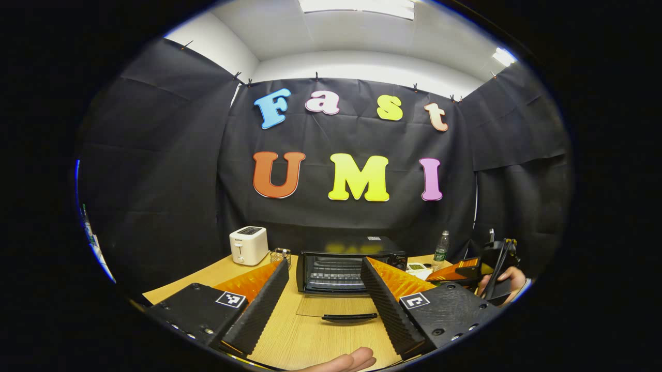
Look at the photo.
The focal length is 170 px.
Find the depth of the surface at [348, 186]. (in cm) roughly 86.7 centimeters
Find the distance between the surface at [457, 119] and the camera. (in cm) roughly 83.8 centimeters
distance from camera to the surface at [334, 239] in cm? roughly 58.1 centimeters
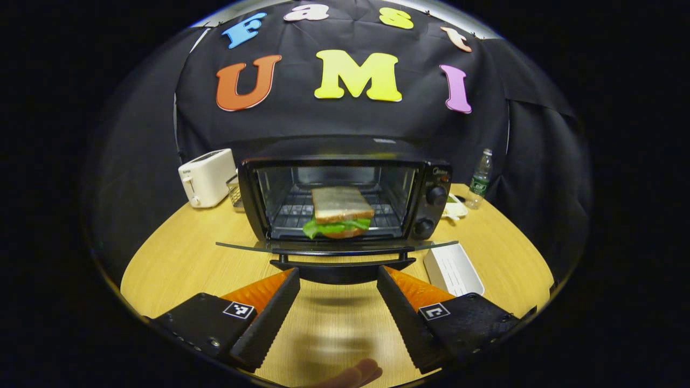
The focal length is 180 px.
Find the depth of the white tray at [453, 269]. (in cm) roughly 19.8 centimeters
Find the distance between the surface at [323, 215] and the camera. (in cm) roughly 25.3 centimeters
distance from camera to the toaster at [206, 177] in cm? roughly 37.1 centimeters
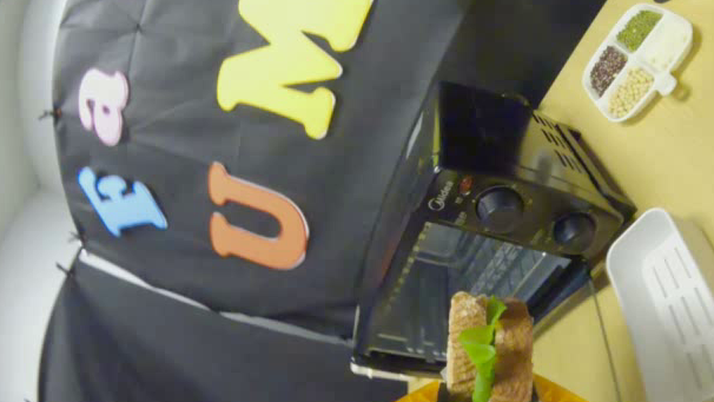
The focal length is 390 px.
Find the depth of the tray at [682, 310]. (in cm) roughly 17.6 centimeters
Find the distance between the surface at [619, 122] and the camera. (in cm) roughly 33.8 centimeters
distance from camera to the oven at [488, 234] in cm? roughly 29.4 centimeters
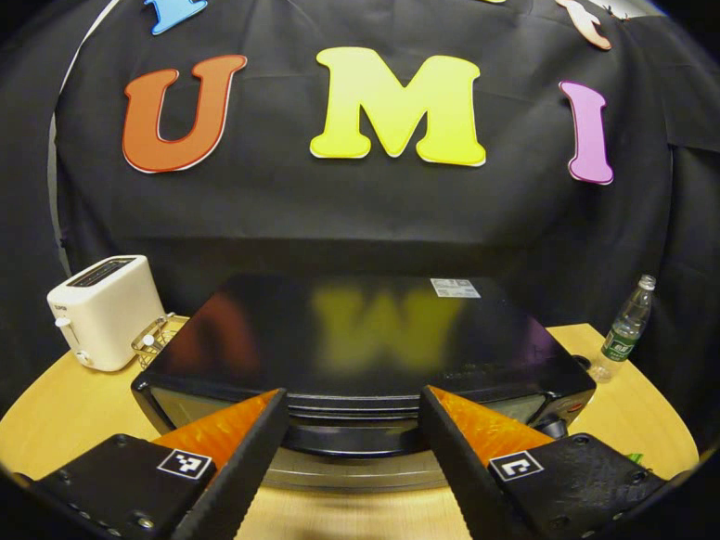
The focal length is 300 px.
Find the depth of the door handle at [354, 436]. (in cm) roughly 13.4 centimeters
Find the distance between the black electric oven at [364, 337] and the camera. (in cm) roughly 20.2 centimeters
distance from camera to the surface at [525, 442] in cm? roughly 7.7 centimeters
